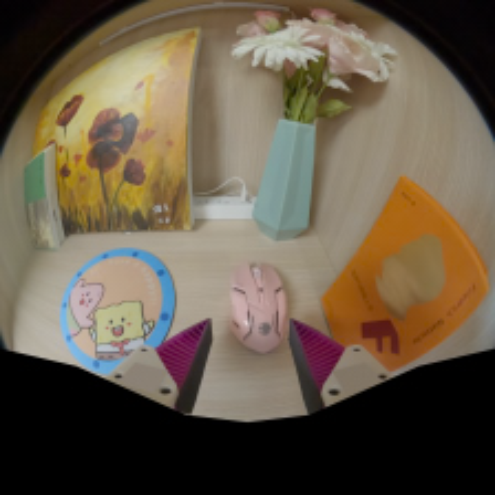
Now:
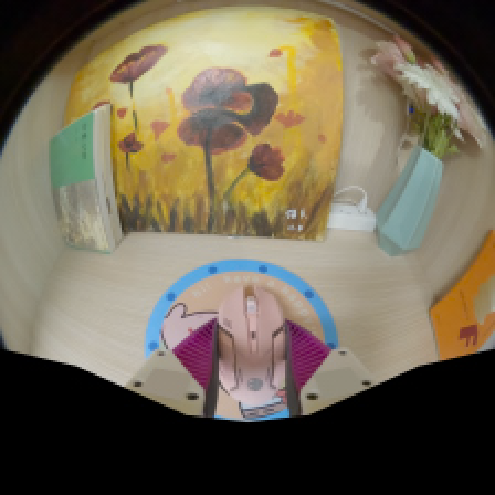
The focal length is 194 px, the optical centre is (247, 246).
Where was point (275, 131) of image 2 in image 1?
[136, 148]
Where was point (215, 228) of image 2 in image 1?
[112, 226]
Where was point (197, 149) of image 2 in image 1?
[96, 170]
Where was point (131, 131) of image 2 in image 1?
[64, 162]
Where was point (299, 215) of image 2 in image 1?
[163, 209]
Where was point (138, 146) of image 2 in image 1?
[68, 172]
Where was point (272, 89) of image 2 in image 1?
[135, 116]
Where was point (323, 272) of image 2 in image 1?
[183, 256]
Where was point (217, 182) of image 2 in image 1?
[108, 192]
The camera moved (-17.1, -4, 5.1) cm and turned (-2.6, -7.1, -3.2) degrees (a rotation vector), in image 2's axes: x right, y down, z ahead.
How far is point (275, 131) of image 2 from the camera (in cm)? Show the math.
In image 1: (136, 148)
Lens distortion: too large to triangulate
Estimated depth ≈ 20.2 cm
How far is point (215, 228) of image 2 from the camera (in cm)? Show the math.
In image 1: (112, 226)
Lens distortion: too large to triangulate
Estimated depth ≈ 28.2 cm
